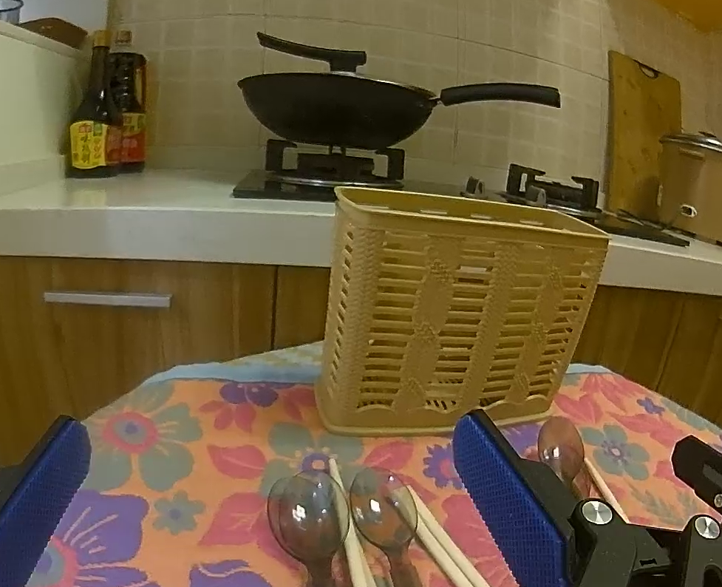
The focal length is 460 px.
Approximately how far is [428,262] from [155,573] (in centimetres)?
20.9

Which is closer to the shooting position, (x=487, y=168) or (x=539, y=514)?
(x=539, y=514)

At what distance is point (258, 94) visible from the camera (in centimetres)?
59.6

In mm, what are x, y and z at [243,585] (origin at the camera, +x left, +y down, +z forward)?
(46, 129, 166)

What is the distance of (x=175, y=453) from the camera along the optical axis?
0.237m

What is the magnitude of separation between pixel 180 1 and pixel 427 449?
3.286 ft

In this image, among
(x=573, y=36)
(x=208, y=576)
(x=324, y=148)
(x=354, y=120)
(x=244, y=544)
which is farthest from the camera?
(x=573, y=36)

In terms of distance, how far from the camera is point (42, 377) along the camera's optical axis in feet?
1.409

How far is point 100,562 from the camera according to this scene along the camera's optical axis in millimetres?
154

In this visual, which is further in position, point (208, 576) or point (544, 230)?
point (544, 230)

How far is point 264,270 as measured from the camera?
0.439 metres

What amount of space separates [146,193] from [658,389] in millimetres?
810

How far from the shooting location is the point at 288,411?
0.980ft

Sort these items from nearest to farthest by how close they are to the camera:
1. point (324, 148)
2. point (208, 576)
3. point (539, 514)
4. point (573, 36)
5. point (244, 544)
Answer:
point (539, 514) → point (208, 576) → point (244, 544) → point (324, 148) → point (573, 36)

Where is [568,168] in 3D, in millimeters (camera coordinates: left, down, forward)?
(-563, -322, 1088)

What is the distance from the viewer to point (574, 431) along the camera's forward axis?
0.268 meters

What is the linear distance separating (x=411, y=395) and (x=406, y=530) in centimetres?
9.4

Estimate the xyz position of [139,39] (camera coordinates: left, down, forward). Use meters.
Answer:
(0.465, -0.573, 0.806)

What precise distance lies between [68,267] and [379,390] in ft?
1.108

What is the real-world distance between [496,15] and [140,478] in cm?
115.7

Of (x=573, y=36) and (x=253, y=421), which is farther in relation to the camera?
(x=573, y=36)

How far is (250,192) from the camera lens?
48.8 centimetres

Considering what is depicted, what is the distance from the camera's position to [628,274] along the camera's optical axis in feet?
1.652
